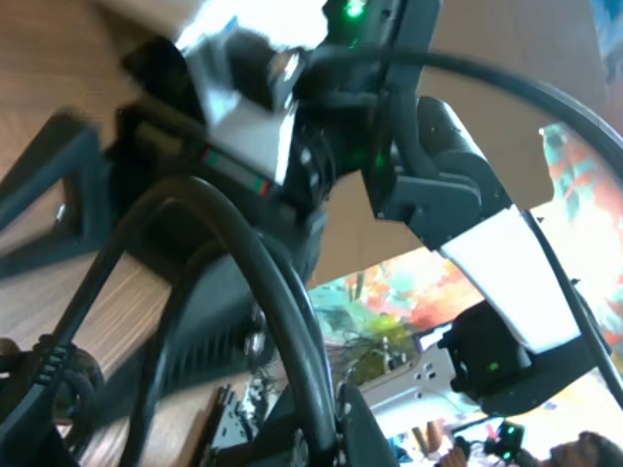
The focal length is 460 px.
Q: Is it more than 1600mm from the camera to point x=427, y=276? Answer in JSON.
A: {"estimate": true}
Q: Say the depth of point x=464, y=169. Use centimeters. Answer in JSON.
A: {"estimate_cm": 24.8}
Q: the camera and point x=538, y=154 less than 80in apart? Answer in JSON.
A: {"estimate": true}
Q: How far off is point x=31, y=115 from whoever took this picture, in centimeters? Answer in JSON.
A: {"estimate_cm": 51.5}
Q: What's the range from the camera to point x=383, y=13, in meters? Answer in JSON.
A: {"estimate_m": 0.200}
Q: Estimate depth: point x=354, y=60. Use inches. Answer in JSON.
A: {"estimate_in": 8.1}
